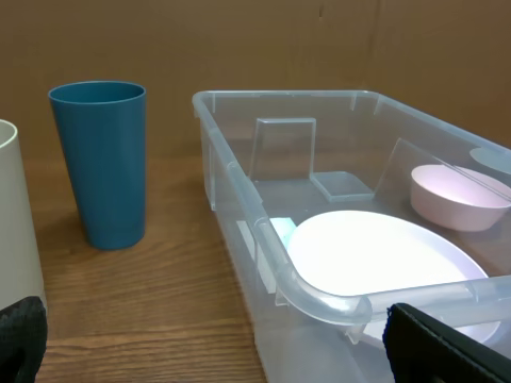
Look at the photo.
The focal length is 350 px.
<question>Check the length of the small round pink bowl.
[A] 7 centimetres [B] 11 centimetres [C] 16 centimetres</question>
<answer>[B] 11 centimetres</answer>
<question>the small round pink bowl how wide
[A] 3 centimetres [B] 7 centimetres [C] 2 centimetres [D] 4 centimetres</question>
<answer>[B] 7 centimetres</answer>
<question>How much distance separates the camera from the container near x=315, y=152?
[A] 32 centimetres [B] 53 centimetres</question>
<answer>[B] 53 centimetres</answer>
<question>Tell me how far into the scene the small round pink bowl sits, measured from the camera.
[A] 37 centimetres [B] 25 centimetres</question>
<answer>[A] 37 centimetres</answer>
